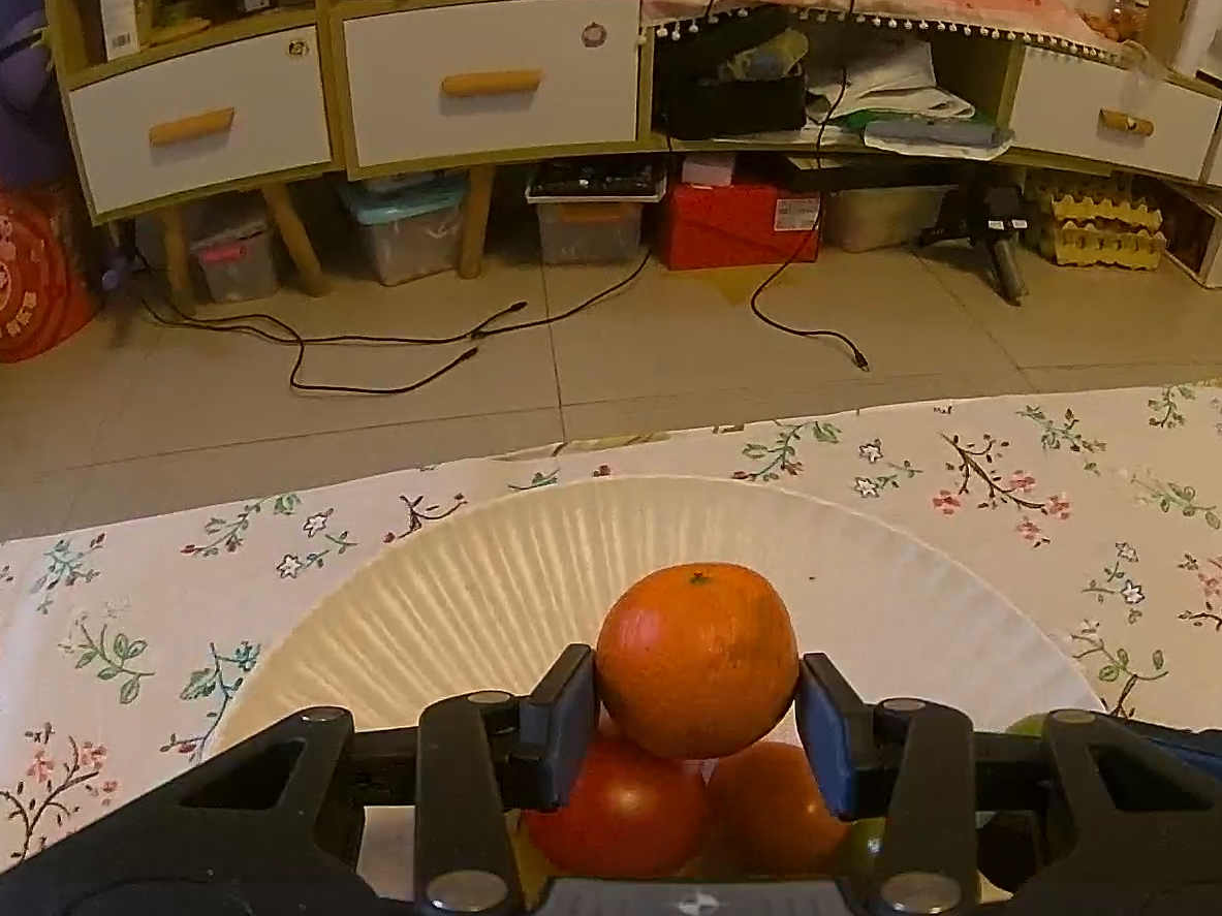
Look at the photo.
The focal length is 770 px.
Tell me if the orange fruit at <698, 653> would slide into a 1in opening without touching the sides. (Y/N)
N
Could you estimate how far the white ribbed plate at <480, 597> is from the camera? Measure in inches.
7.3in
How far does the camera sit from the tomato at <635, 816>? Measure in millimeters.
145mm
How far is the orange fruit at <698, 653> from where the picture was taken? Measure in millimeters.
134mm
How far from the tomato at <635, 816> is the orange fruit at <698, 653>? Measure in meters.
0.040m
